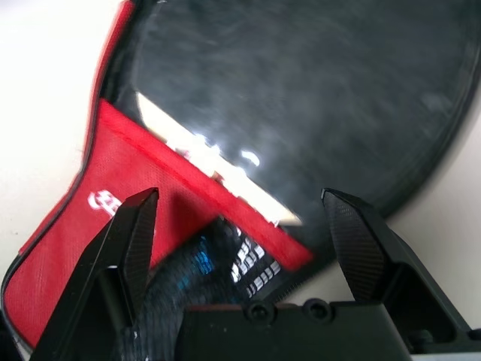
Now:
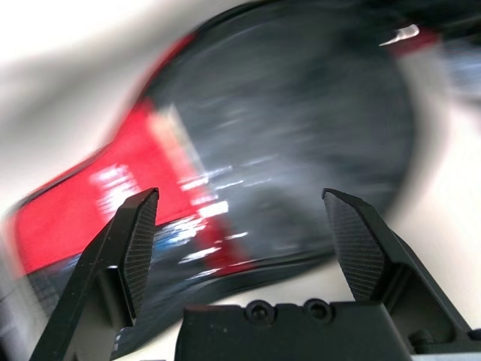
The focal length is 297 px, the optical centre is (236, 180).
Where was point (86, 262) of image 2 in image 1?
on the gripper
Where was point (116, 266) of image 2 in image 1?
on the gripper
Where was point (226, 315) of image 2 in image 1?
on the gripper
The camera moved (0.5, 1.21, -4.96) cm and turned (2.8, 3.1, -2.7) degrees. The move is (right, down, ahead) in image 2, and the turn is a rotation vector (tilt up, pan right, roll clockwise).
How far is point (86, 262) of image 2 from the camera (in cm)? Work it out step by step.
Same point in image 1: it moves with the camera, so can't triangulate
Estimated depth ≈ 8.0 cm
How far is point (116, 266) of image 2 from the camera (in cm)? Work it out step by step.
Same point in image 1: it moves with the camera, so can't triangulate
Estimated depth ≈ 7.8 cm
